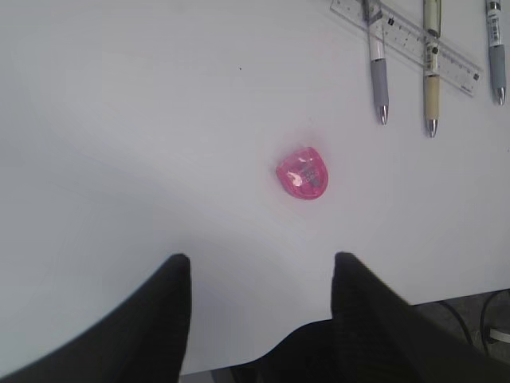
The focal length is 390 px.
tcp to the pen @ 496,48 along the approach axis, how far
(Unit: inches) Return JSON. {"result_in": 11.5}
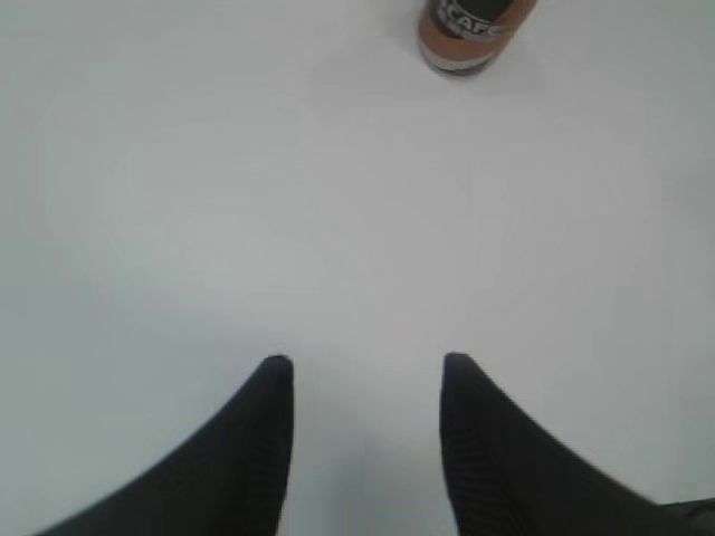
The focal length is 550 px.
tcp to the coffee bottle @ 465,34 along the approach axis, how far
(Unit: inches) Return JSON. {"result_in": 9.7}
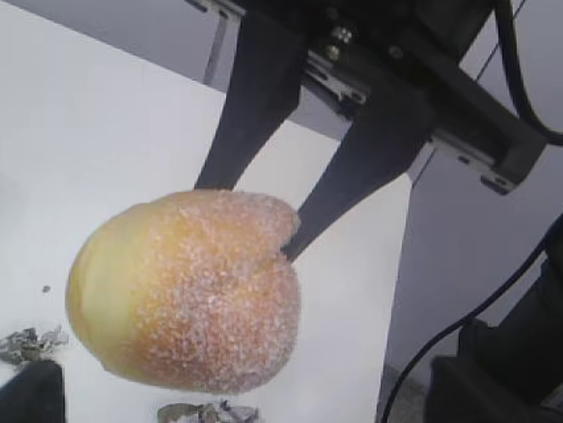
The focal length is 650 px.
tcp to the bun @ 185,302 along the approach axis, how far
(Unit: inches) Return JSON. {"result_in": 1.3}
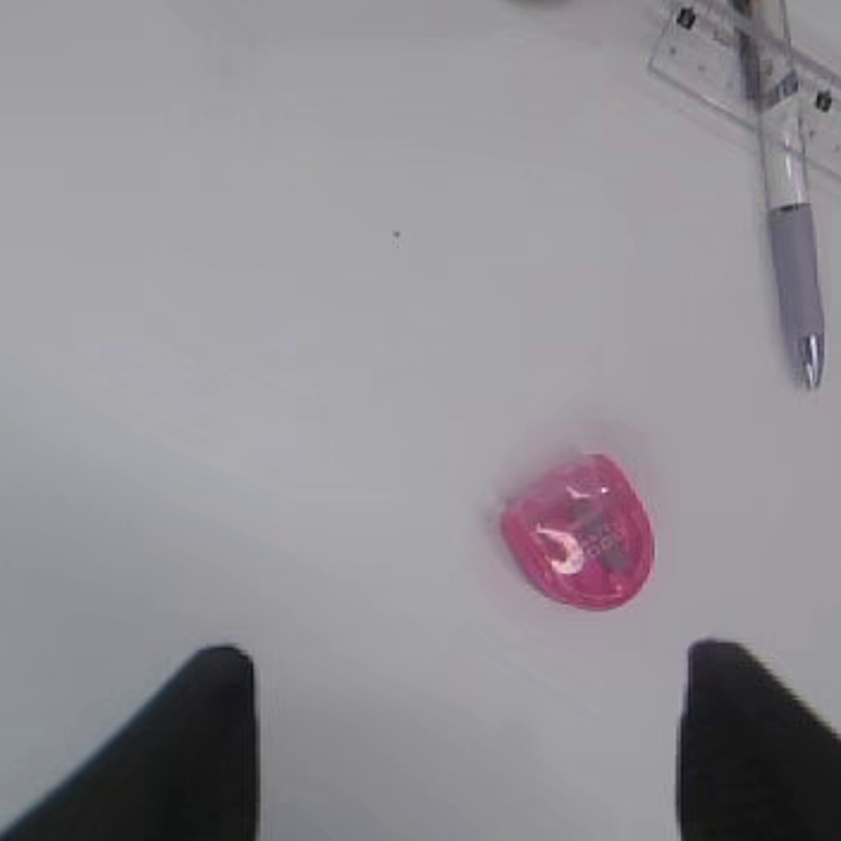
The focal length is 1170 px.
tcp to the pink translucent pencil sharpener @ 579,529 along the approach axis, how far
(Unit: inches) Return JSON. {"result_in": 7.6}
